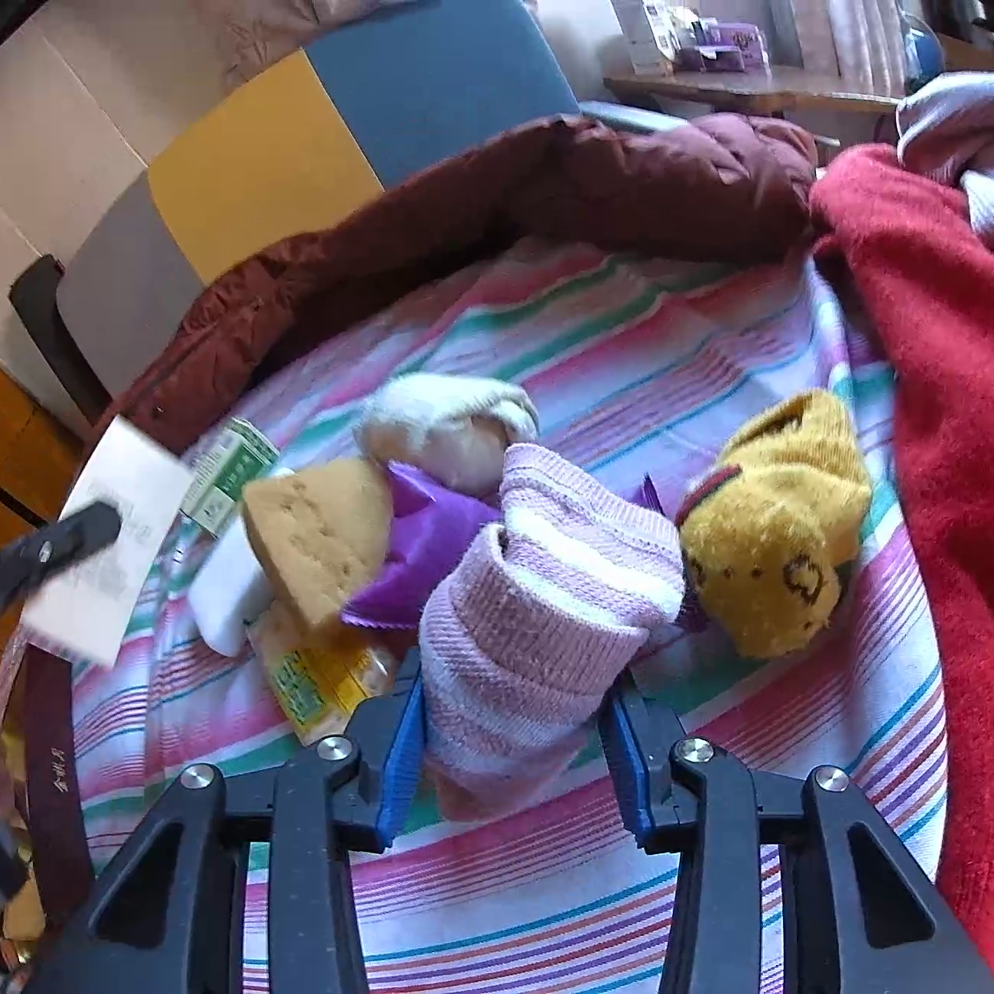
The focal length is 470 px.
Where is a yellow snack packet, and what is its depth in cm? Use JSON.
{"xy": [319, 674], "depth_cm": 16.3}
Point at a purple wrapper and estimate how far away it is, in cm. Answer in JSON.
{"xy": [423, 543], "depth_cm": 15.0}
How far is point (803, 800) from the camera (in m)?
0.06
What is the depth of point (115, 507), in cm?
14.0
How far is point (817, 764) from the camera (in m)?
0.11
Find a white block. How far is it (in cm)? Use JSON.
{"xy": [229, 597], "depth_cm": 19.6}
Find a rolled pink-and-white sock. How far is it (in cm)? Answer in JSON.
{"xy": [537, 626], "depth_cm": 8.7}
